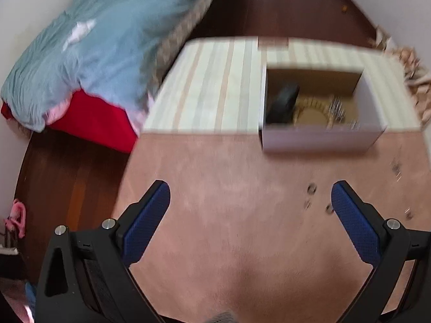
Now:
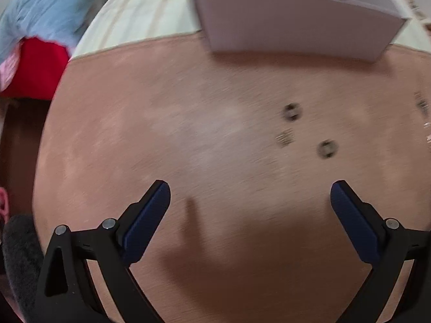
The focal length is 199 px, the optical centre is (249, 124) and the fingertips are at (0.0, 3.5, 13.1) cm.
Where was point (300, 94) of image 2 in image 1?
[317, 177]
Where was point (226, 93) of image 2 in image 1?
[273, 178]
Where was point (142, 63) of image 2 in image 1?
[215, 152]
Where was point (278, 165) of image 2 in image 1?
[302, 219]
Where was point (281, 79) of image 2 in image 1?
[306, 168]
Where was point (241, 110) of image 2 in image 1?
[282, 189]
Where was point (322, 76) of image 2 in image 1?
[330, 165]
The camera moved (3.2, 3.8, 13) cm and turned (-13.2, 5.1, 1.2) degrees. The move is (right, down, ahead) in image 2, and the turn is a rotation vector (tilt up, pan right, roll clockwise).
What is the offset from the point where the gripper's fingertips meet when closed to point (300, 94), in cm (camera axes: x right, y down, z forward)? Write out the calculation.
In image 1: (317, 177)
Lens distortion: too large to triangulate
Estimated depth ≈ 16.6 cm
Right of the camera = (x − centre x) × depth ÷ focal length = (300 − 249) × 16.6 ÷ 199 = 4.3 cm
Down from the camera = (y − centre y) × depth ÷ focal length = (94 − 124) × 16.6 ÷ 199 = -2.5 cm
Offset = (right, down, depth) − fingertips = (4.3, -2.5, 16.6) − (0.0, 3.5, 13.1) = (4.3, -6.0, 3.5) cm
Between the fingers? no
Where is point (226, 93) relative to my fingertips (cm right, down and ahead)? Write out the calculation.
In image 1: (273, 178)
Lens distortion: too large to triangulate
Estimated depth ≈ 16.8 cm
Right of the camera = (x − centre x) × depth ÷ focal length = (226 − 249) × 16.8 ÷ 199 = -1.9 cm
Down from the camera = (y − centre y) × depth ÷ focal length = (93 − 124) × 16.8 ÷ 199 = -2.6 cm
Offset = (right, down, depth) − fingertips = (-1.9, -2.6, 16.8) − (0.0, 3.5, 13.1) = (-1.9, -6.1, 3.7) cm
Between the fingers? no
